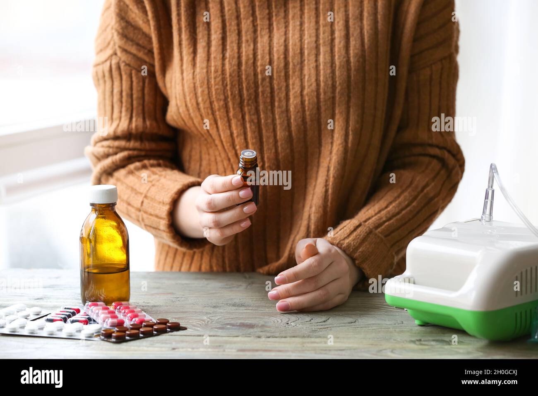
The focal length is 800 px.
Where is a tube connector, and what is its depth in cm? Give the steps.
Position in the image: (488, 206)
Edge pixels: (486, 220), (490, 188)
Size in the image = √((490 - 486)² + (220 - 188)²) = 32 px
Physical size ≈ 3.4 cm
Distance from the camera = focal length × physical size / size in the image = 800 × 3.4 / 32 = 85.0 cm
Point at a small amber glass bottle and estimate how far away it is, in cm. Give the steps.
Position in the image: (104, 250)
Edge pixels: (102, 184), (106, 303)
Size in the image = √((106 - 102)² + (303 - 184)²) = 119 px
Physical size ≈ 12.6 cm
Distance from the camera = focal length × physical size / size in the image = 800 × 12.6 / 119 = 84.7 cm
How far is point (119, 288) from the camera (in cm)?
86.8
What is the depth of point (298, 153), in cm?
103.3
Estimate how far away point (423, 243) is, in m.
0.80
